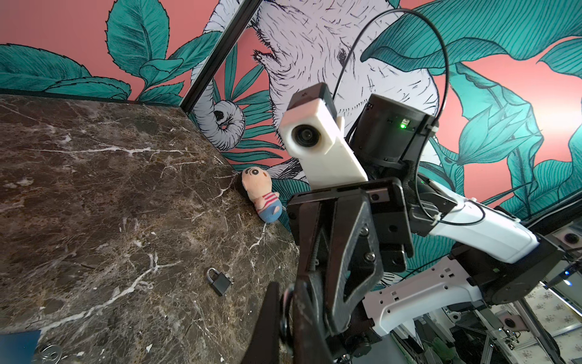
Is the black padlock at 220,282 nearer to the point the photo was taken from than the surface at 166,323? Yes or no?
no

Tell me how far into the scene the surface at 454,143 sits, measured from the camera. In cm, please. Reply in plain English.
From the viewpoint of this photo, the surface at 454,143 is 57.8 cm away.

Tell me how far into the scene the surface at 202,297 sits, measured from the camera. In cm, please. Reply in plain English.
From where the picture was taken, the surface at 202,297 is about 36.1 cm away.

How far into the scene is the surface at 256,294, counting from the camera in cm? Reply in plain English.
The distance from the camera to the surface at 256,294 is 44.9 cm.

